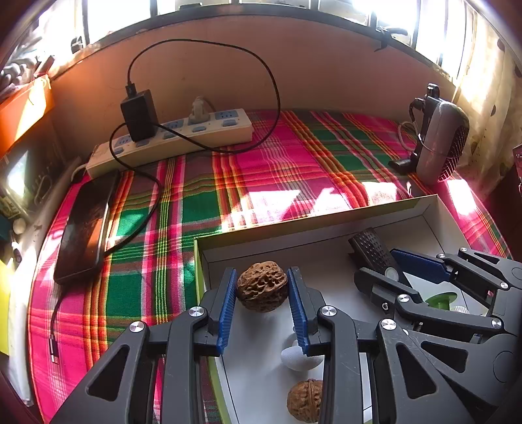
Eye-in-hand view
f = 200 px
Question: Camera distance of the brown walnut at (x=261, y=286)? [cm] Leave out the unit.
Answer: 10.4

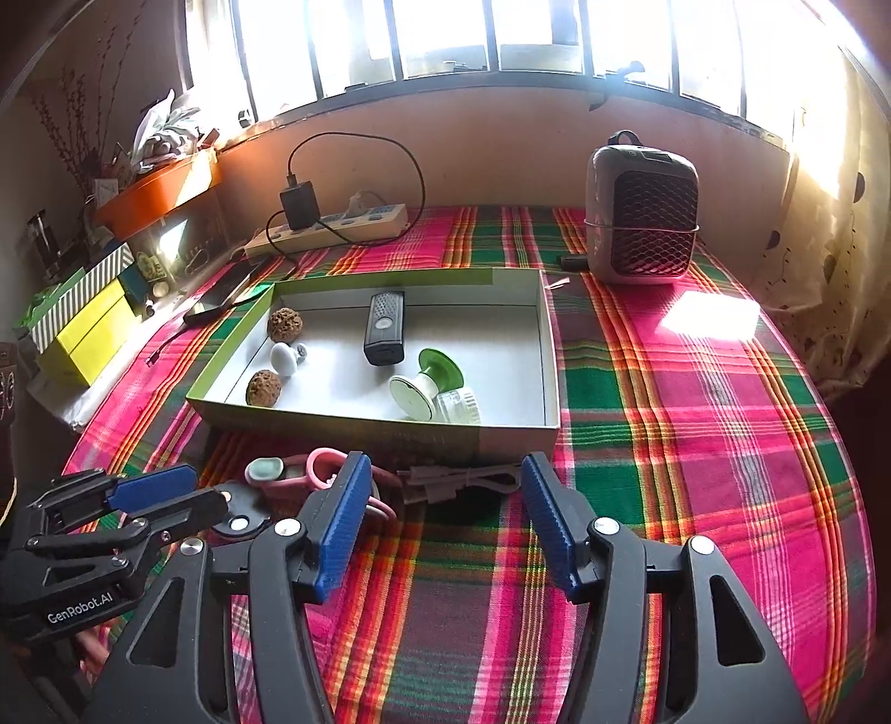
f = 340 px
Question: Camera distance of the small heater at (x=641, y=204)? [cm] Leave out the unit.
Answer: 22.6

